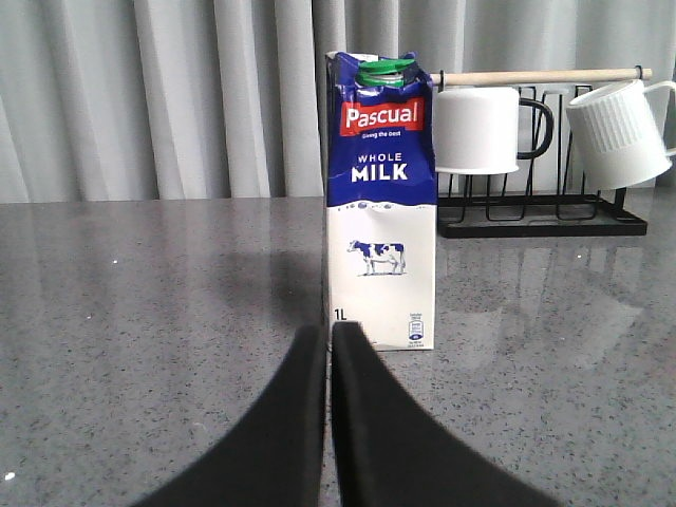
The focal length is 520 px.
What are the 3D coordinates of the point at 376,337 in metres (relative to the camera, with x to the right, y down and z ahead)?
(0.026, 0.074, 0.359)

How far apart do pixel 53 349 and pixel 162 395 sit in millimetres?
114

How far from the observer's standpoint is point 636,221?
601 millimetres

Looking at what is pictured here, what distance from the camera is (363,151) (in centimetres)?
32.4

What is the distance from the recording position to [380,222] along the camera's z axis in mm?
336

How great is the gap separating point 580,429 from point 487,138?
0.323 meters

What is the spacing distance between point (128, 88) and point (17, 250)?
11.40 inches

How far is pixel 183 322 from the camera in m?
0.412

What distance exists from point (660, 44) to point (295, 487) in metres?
0.829

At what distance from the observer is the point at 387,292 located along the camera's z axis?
349 millimetres

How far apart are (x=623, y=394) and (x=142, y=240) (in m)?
0.502

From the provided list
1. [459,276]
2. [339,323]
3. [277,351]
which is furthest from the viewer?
[459,276]

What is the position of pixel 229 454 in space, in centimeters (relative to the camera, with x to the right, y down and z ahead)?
(-1.4, 2.9, 6.8)

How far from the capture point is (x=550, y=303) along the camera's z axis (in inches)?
16.87

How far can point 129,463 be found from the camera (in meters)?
0.272

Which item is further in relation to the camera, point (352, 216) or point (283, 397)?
point (352, 216)

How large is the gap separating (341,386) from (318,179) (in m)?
0.693

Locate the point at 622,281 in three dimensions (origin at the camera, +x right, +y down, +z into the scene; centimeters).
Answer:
(25.4, 4.6, 46.8)

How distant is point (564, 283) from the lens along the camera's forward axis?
1.530 feet

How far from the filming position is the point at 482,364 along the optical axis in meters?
0.346

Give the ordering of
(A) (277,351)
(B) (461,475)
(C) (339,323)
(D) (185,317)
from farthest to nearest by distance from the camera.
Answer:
(D) (185,317) → (A) (277,351) → (C) (339,323) → (B) (461,475)

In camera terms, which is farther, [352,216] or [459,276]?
[459,276]

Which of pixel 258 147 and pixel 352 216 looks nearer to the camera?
pixel 352 216
